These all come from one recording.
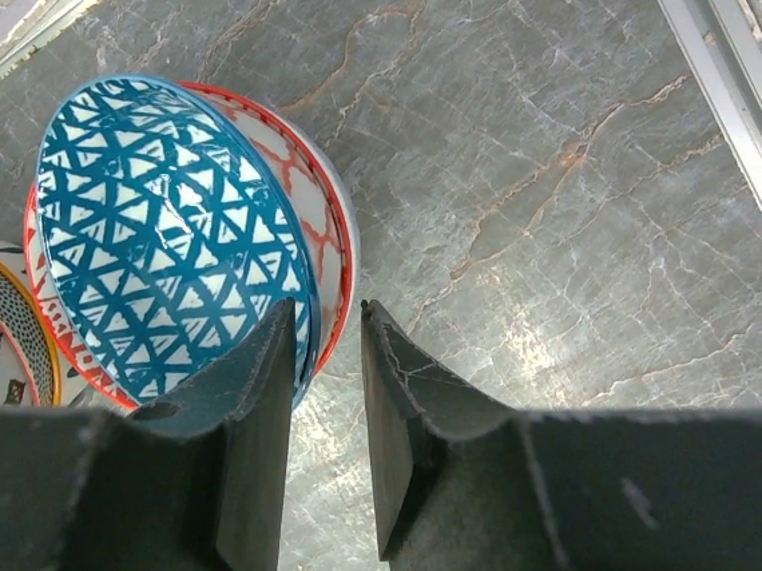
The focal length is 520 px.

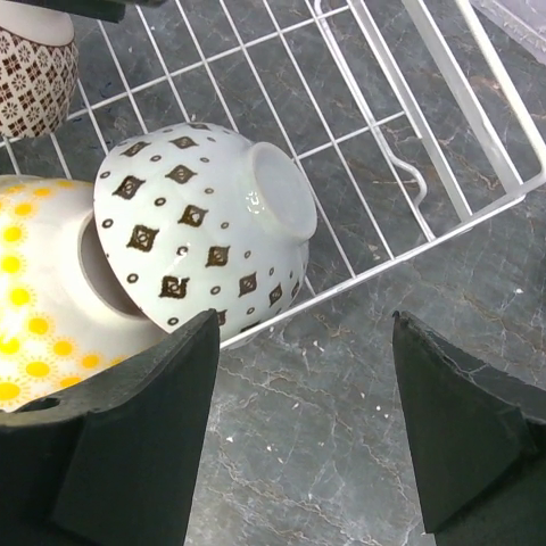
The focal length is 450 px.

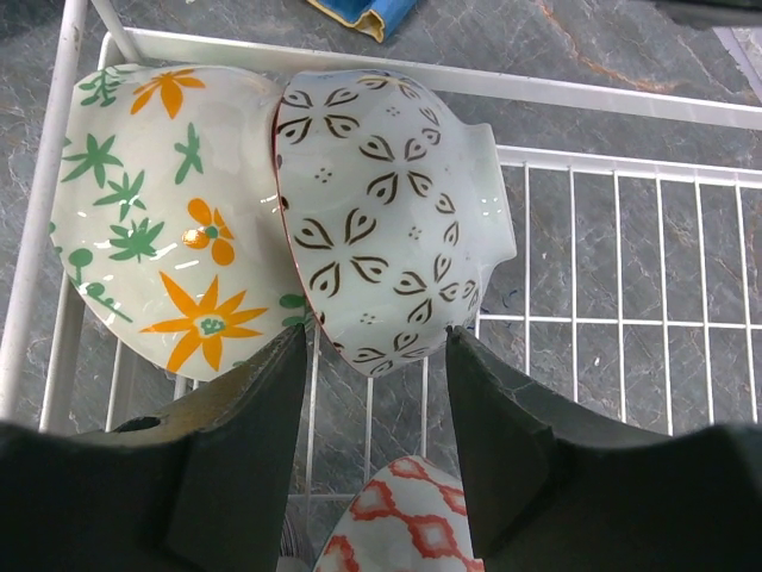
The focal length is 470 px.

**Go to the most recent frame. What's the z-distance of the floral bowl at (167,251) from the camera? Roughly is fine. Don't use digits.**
thirteen centimetres

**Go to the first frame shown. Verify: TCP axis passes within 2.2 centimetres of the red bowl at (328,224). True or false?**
true

